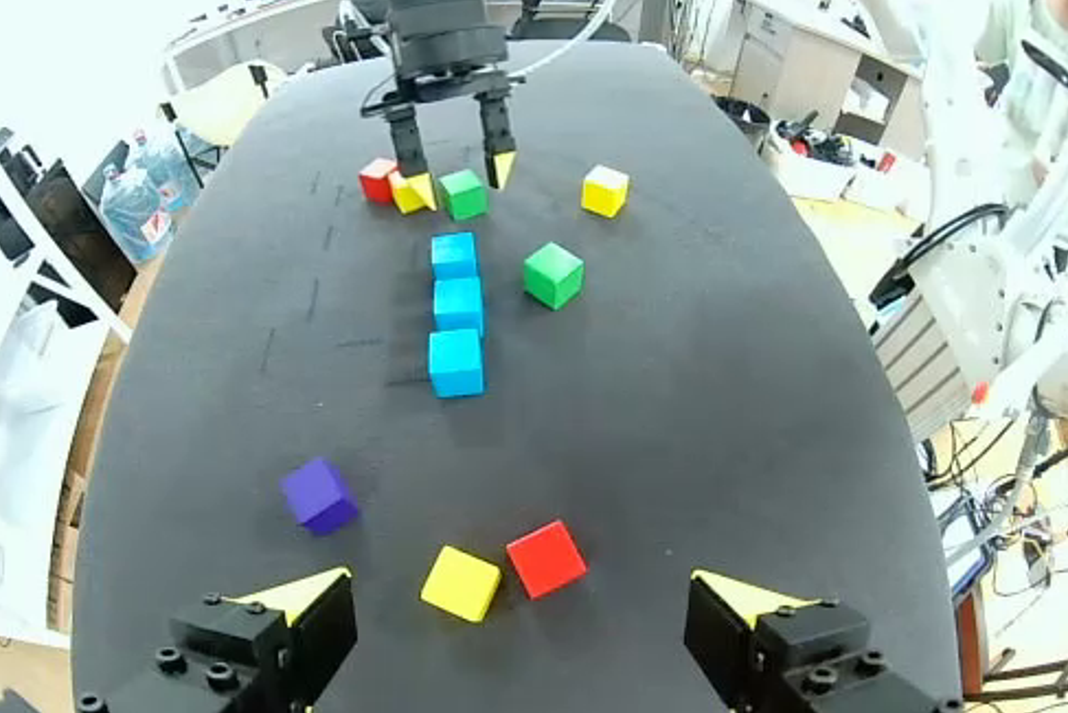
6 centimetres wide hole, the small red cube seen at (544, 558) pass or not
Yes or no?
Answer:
Yes.
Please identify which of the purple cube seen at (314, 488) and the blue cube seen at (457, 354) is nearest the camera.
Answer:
The purple cube.
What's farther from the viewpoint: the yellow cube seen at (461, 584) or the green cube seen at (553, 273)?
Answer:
The green cube.
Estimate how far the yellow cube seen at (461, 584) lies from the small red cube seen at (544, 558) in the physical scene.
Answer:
4.3 centimetres.
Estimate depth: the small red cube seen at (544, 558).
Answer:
21.9 centimetres.
